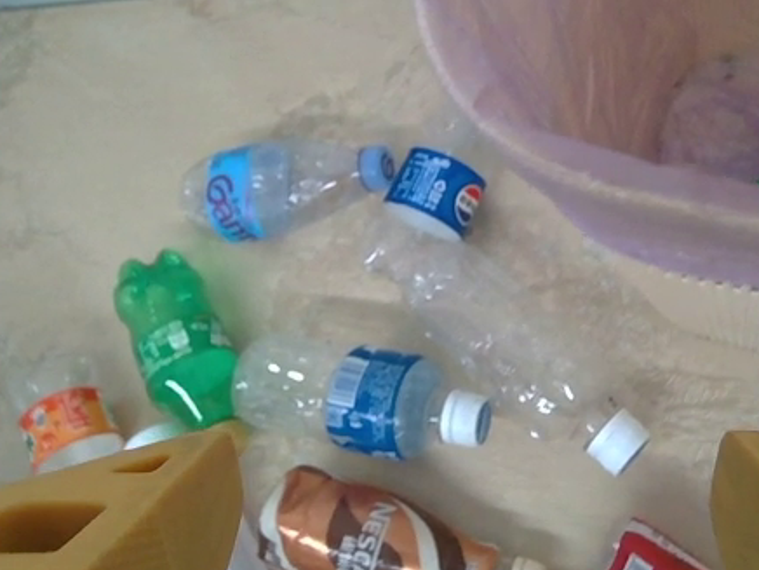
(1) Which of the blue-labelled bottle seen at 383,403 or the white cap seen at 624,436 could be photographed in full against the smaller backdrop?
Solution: The white cap
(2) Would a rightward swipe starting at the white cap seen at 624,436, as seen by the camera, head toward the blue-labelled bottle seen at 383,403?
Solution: No
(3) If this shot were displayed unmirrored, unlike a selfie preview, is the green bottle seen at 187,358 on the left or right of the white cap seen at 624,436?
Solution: Left
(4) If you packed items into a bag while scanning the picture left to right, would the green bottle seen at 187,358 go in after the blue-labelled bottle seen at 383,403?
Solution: No
